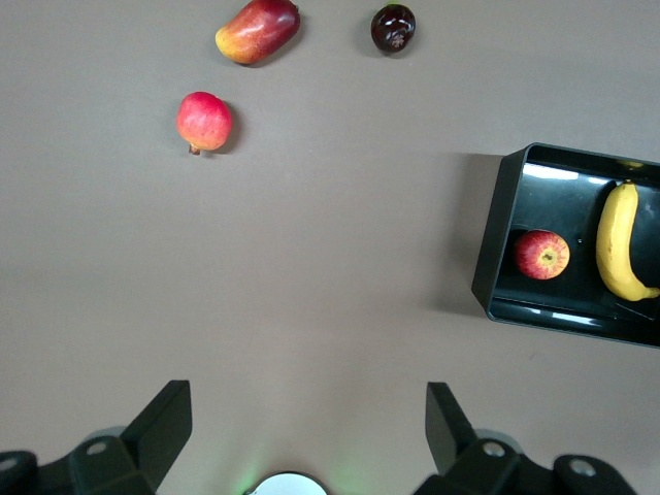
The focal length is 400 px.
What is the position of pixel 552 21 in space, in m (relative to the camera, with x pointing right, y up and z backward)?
(0.313, 0.331, -0.567)

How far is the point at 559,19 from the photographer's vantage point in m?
0.566

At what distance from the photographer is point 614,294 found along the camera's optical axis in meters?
0.635

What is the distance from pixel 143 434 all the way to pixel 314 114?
552mm

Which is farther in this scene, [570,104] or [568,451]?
[568,451]

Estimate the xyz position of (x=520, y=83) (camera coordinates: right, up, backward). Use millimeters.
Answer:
(275, 249, -584)

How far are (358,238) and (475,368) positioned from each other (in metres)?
0.295

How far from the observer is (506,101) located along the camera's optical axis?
58.9 centimetres

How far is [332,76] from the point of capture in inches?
23.29

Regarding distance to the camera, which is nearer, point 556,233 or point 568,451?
point 556,233

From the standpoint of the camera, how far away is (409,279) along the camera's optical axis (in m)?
0.642

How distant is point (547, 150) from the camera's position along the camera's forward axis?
522 mm

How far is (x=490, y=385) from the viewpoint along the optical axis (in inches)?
26.37

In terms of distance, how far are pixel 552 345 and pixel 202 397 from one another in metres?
0.598

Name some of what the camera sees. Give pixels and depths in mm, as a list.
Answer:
- apple (541, 256): 563 mm
- banana (617, 242): 579 mm
- box (493, 248): 572 mm

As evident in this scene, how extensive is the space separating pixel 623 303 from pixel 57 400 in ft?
3.201

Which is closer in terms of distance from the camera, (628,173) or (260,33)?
(260,33)

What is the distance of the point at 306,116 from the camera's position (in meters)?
0.603
